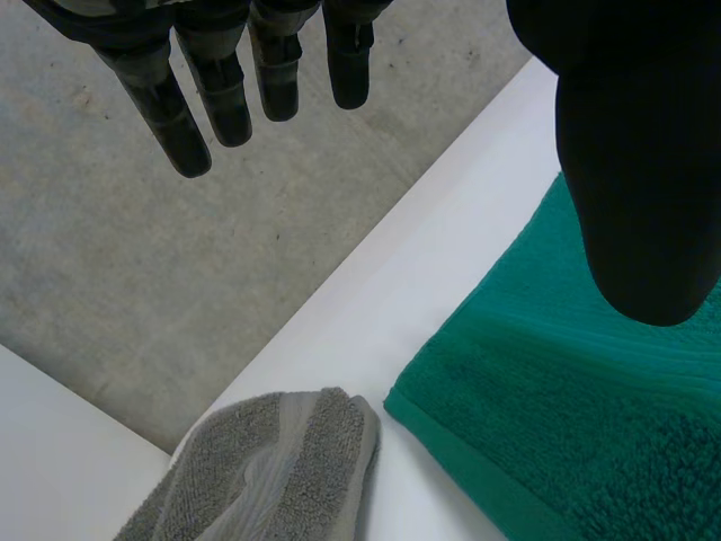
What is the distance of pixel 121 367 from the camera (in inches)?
25.28

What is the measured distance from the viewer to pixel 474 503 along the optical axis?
0.203m

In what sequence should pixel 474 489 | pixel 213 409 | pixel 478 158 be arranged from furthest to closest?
pixel 213 409
pixel 478 158
pixel 474 489

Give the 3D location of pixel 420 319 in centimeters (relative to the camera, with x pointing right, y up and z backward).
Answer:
(4.8, -3.7, -36.2)

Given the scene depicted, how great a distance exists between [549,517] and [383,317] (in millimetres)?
264

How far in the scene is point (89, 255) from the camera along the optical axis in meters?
0.609

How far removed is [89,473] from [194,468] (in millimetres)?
316

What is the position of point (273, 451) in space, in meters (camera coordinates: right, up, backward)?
(-0.056, -0.113, -0.281)

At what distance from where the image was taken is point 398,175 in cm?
70.2

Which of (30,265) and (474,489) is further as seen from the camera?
(30,265)

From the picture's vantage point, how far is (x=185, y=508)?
0.276 m

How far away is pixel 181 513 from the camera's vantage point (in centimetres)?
27.3

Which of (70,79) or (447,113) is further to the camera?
(447,113)

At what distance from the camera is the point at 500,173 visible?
455 millimetres

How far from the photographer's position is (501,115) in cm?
60.4

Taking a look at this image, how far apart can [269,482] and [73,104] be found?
0.570 metres

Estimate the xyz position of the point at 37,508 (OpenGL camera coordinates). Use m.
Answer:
(-0.321, -0.233, -0.435)

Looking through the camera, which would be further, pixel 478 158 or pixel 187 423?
pixel 187 423

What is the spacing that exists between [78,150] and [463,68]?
576 mm

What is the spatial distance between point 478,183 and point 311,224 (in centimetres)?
28.4

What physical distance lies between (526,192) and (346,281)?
0.939 feet

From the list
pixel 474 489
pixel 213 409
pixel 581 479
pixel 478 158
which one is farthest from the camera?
pixel 213 409

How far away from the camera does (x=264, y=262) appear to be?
0.671m
